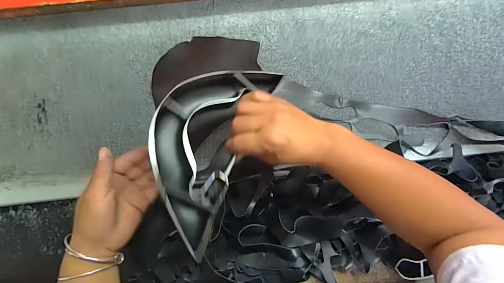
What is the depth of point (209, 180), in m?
0.305
